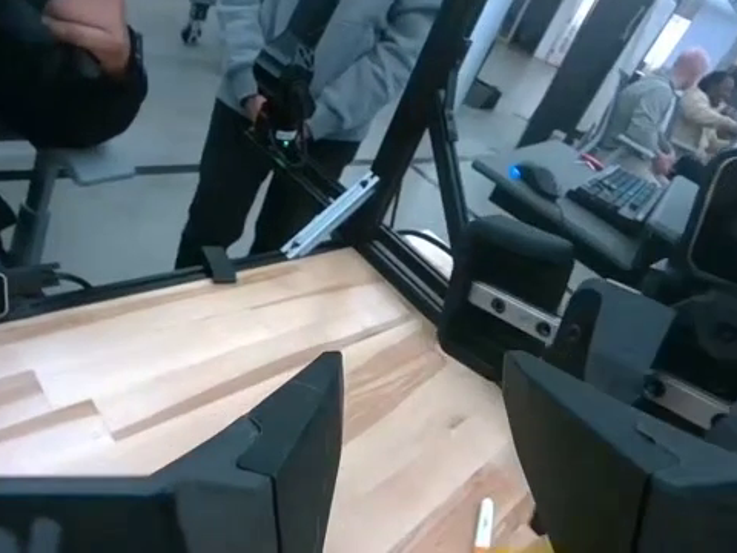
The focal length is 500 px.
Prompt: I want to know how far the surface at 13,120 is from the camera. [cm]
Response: The estimated depth of the surface at 13,120 from the camera is 64.3 centimetres.

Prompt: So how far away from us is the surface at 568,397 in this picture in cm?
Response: Looking through the camera, the surface at 568,397 is about 7.9 centimetres away.

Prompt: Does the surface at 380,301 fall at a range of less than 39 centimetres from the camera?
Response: no

